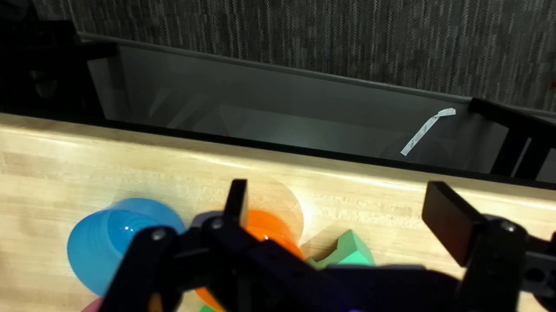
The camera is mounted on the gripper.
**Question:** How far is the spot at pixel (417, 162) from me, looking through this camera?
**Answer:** 1321 mm

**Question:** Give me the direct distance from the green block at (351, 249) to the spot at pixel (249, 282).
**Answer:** 242 mm

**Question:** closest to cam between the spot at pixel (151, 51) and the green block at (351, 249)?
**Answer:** the green block at (351, 249)

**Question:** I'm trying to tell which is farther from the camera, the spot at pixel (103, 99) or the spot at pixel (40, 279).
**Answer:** the spot at pixel (103, 99)

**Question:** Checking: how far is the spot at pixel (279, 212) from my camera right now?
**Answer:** 338 mm

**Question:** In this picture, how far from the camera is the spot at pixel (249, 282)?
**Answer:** 92 mm

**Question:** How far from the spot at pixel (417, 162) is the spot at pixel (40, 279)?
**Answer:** 1279 mm

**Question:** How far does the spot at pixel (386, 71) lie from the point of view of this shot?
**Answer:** 1247 mm

